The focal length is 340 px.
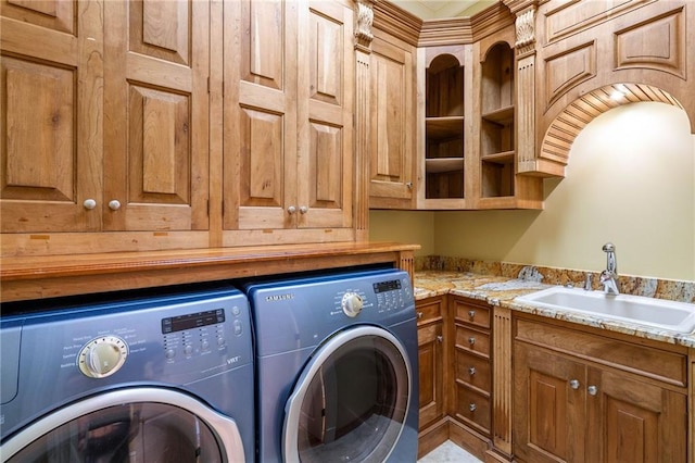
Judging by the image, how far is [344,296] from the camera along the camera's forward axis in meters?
1.18

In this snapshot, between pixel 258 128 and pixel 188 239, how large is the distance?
0.53m

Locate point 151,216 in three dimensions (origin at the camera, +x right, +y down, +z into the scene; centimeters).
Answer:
(-68, -5, 117)

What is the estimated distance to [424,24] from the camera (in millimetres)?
2139

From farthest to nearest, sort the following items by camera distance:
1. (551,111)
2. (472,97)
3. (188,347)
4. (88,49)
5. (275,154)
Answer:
(472,97), (551,111), (275,154), (88,49), (188,347)

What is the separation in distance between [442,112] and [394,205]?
0.93 meters

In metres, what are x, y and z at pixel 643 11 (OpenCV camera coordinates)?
(1.27, -0.94, 1.44)

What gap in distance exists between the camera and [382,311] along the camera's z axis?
4.18 feet

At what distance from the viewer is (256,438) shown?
3.25ft

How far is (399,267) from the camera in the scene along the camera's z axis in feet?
5.04

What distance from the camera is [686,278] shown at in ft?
5.31

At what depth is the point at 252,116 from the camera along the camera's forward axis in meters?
1.39

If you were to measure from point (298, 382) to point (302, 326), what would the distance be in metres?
0.17

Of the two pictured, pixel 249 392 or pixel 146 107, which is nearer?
pixel 249 392

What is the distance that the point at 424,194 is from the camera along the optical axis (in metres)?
2.20

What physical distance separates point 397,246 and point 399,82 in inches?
44.4

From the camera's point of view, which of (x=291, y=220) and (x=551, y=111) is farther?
(x=551, y=111)

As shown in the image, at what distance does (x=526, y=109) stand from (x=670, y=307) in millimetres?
1197

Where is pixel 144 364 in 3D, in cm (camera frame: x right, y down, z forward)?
(-49, 32, 81)

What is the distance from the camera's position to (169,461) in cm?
88

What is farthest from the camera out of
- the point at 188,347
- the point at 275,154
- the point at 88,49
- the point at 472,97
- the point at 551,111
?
the point at 472,97

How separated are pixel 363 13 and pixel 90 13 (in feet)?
3.99

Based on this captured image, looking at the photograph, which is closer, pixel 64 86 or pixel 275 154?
pixel 64 86
